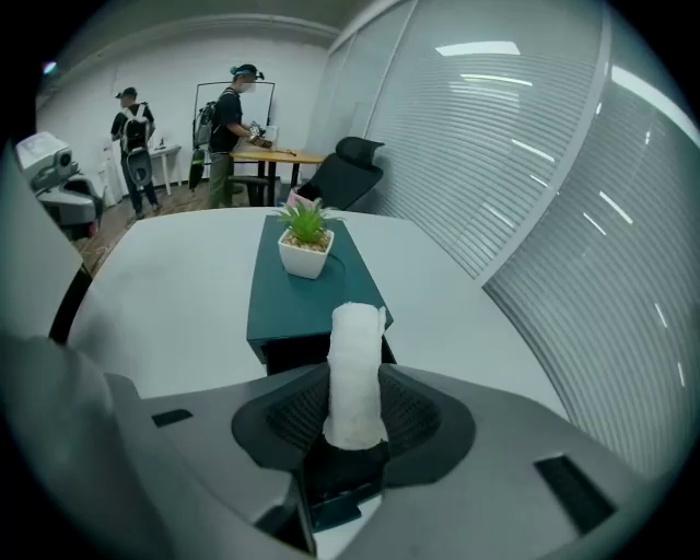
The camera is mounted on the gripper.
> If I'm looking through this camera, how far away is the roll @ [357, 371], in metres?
Depth: 0.098 m.
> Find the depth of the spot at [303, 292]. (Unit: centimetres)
It's 18.4 cm away.
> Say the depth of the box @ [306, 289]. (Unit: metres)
Its depth is about 0.188 m.
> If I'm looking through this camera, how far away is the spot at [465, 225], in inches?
It's about 20.3 in away.
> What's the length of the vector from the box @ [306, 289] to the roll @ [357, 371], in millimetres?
I'd say 118 mm.
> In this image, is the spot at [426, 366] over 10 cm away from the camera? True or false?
true
